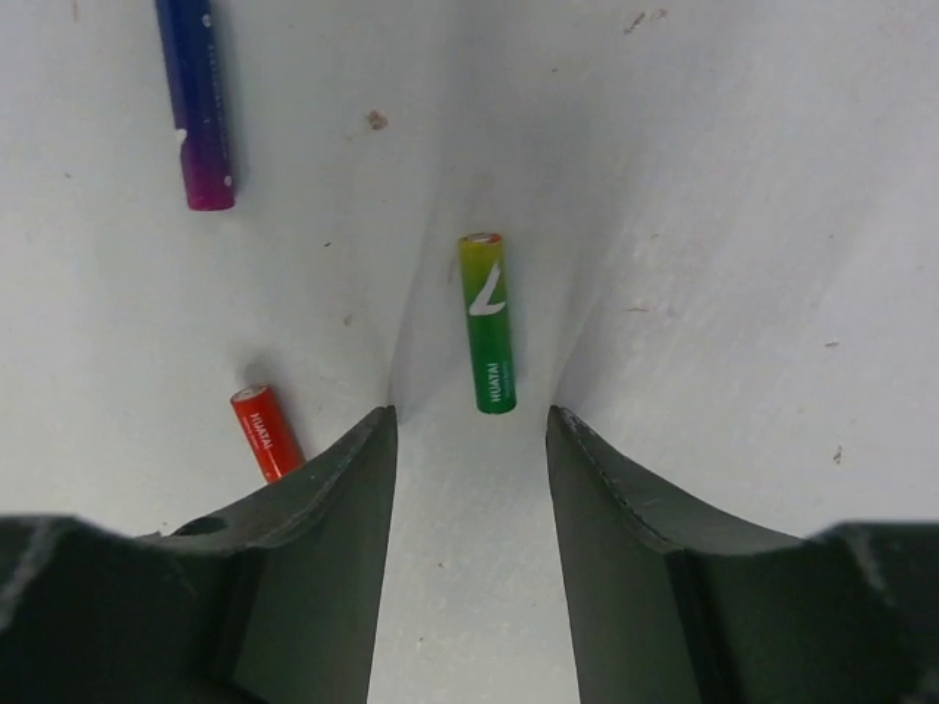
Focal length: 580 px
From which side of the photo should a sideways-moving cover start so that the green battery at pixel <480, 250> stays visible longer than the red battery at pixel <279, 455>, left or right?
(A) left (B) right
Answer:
A
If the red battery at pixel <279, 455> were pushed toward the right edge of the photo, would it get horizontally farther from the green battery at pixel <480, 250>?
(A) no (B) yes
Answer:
A
